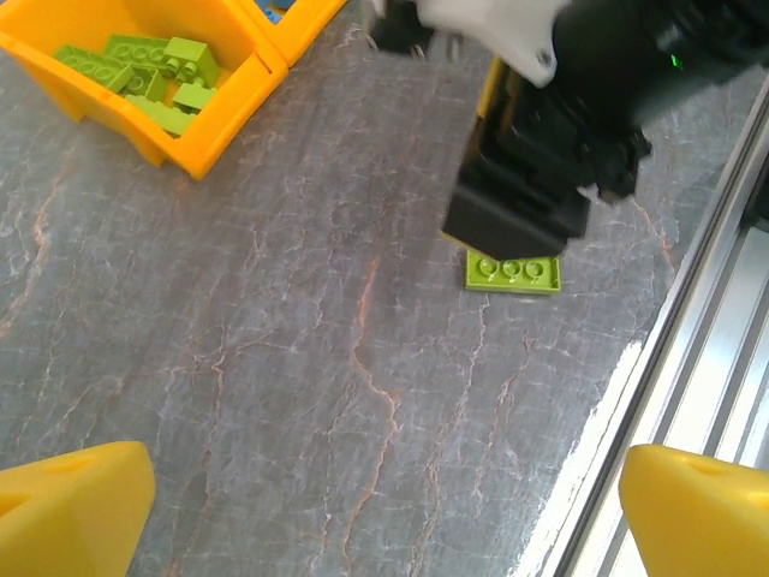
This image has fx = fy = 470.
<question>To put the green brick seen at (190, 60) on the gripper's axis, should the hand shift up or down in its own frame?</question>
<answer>up</answer>
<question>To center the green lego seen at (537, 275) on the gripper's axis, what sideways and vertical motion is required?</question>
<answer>right by 10.6 centimetres, down by 6.2 centimetres</answer>
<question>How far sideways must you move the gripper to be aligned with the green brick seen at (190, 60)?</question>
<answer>left by 15.9 centimetres</answer>
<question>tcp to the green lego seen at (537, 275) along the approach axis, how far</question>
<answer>about 23.2 centimetres</answer>
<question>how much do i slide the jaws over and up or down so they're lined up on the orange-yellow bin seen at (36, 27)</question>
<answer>left by 26.6 centimetres, up by 9.6 centimetres</answer>
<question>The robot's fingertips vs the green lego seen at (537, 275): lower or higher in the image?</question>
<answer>lower</answer>
